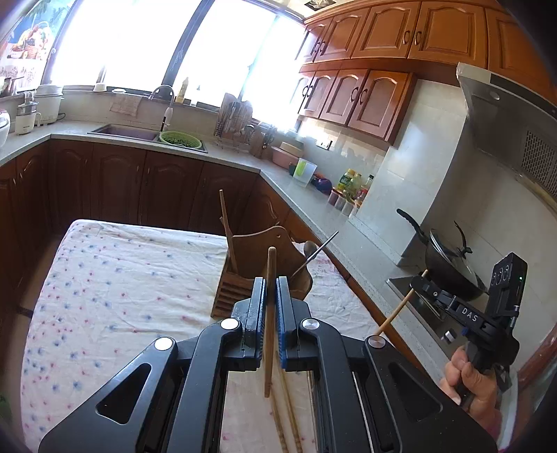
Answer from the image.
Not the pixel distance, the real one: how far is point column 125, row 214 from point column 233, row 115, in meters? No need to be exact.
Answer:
1.02 m.
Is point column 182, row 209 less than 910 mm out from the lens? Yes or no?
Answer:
No.
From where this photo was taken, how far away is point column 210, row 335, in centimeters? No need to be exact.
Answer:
7 cm.
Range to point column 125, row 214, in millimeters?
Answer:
1166 mm.
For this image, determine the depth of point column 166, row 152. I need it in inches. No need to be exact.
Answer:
42 in.
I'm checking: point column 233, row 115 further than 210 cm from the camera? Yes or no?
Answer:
No.
